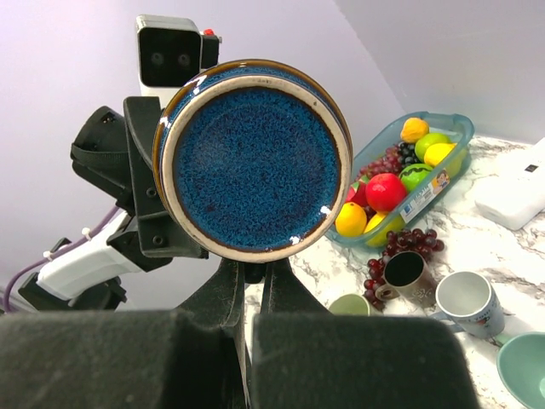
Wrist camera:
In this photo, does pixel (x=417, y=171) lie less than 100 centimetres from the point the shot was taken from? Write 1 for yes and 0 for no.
1
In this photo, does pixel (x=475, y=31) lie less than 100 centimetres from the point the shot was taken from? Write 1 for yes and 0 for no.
1
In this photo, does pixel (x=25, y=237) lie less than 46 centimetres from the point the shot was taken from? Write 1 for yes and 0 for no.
0
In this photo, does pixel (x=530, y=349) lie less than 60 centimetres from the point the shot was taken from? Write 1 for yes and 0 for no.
1
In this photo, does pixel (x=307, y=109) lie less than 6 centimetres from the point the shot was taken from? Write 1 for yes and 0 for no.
0
